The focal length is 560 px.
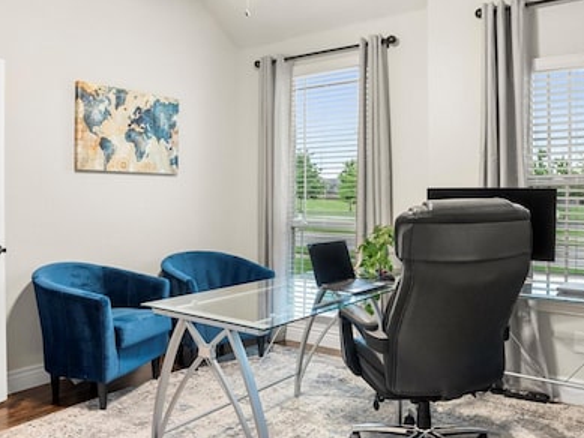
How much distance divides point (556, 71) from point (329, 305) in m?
2.26

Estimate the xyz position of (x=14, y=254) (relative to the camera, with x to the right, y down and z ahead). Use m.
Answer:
(-1.87, 0.24, 3.71)

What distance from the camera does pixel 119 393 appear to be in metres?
3.66

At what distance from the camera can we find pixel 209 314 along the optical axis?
245 cm

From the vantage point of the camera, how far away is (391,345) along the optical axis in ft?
7.84

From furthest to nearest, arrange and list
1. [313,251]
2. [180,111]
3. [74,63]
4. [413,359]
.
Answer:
[180,111]
[74,63]
[313,251]
[413,359]

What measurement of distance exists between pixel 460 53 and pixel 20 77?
3.06m

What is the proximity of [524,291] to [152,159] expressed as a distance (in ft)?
9.80

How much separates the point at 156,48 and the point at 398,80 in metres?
2.04

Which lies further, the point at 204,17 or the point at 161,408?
the point at 204,17

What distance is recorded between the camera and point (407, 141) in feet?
14.6

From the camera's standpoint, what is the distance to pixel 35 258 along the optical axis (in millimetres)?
3841

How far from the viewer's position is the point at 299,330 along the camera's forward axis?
5.08 metres

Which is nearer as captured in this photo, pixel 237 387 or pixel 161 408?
pixel 161 408

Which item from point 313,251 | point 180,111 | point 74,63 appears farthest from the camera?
point 180,111

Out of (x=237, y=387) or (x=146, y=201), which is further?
(x=146, y=201)

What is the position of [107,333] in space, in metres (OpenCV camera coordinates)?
(-1.10, 0.68, 3.32)

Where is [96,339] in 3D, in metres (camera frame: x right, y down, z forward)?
(-1.17, 0.72, 3.33)

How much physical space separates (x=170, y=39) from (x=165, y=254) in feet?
6.13

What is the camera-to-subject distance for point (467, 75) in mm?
3907

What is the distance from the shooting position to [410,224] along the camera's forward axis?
7.29ft

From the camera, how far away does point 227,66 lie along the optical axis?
538 cm

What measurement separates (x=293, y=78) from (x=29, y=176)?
2483 mm
